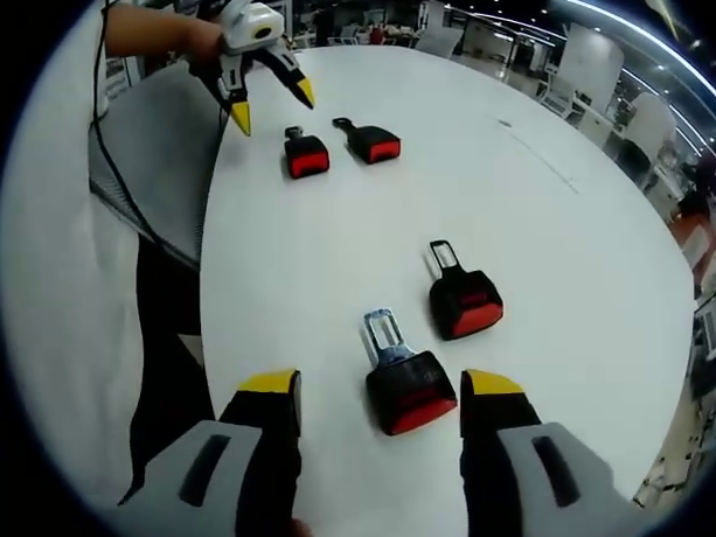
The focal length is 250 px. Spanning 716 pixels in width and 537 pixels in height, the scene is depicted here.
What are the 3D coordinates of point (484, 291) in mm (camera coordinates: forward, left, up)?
(170, -95, -17)

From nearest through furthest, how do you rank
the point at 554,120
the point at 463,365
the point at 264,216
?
1. the point at 463,365
2. the point at 264,216
3. the point at 554,120

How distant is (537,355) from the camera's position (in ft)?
0.551

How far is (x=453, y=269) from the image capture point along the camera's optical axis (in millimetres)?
195

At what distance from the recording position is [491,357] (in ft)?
0.555

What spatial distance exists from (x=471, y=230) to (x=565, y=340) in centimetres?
15.9

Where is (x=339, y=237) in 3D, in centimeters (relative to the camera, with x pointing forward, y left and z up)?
(23.5, 1.8, 2.9)

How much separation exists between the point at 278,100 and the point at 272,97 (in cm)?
4.9

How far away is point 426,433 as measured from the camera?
0.138 m

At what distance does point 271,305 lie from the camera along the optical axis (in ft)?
0.625

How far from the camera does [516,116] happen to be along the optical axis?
1.739ft

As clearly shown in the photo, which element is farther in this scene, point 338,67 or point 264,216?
point 338,67

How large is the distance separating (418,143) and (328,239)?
257mm

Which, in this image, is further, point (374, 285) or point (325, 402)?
point (374, 285)

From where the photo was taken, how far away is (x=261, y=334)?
17.6 cm

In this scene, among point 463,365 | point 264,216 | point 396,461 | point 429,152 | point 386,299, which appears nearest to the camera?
point 396,461

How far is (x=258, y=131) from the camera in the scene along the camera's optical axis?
14.99 inches

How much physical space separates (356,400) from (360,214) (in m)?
0.179

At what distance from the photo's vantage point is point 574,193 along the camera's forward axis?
0.346 m

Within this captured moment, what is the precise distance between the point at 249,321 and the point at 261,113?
473mm

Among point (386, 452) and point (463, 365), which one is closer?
point (386, 452)

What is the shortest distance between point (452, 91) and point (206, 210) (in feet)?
2.364

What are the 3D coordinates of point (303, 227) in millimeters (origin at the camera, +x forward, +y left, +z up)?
(241, 55, 41)
